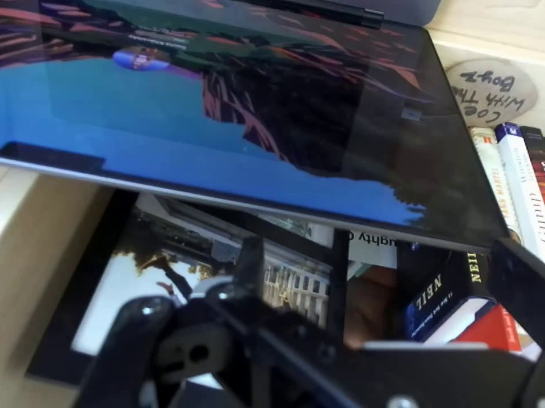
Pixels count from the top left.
nearer the camera? the spot at [238, 285] or the spot at [21, 261]
The spot at [238, 285].
From where this photo was taken, how far away is the spot at [349, 68]? Give it in mm.
252 mm.
How far off is the spot at [248, 230] from the spot at [21, 261]? Give it in mm.
158 mm.
From the camera, how far is the spot at [310, 38]? Give it in mm.
281 mm.
Can you tell if the spot at [248, 230] is more than 200 mm away from the camera?
Yes.
how far between the spot at [431, 130] and the spot at [310, 38]
Give it in mm.
118 mm.
depth of the spot at [431, 130]
Give it in mm.
207 mm.
Let me know whether the spot at [376, 67] is farther from the camera than 100 mm.
Yes.
